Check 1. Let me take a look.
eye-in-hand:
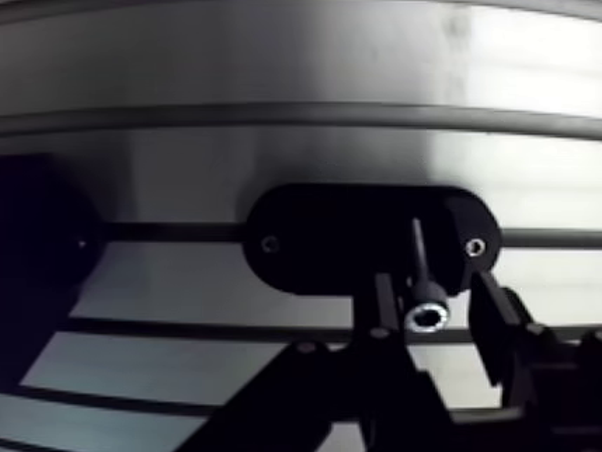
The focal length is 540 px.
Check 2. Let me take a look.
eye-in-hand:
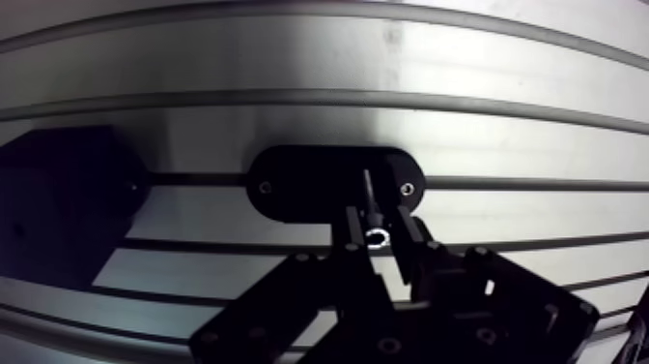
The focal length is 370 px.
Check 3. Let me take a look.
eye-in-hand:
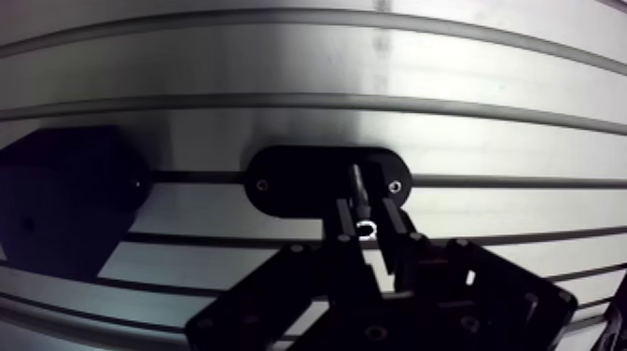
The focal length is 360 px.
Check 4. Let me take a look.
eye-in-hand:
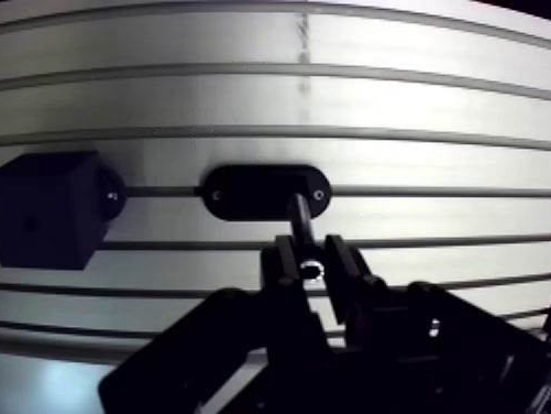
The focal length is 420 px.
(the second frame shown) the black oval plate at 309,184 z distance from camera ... 209 mm.
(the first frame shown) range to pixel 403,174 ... 210 mm.
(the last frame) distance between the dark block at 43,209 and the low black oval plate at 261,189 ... 168 mm.
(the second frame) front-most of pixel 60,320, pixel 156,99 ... Pixel 156,99.
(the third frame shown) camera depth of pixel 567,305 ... 87 mm.
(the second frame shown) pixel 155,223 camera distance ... 234 mm.
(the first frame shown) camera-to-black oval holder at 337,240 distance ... 210 mm.
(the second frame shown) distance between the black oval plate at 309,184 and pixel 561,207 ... 188 mm.
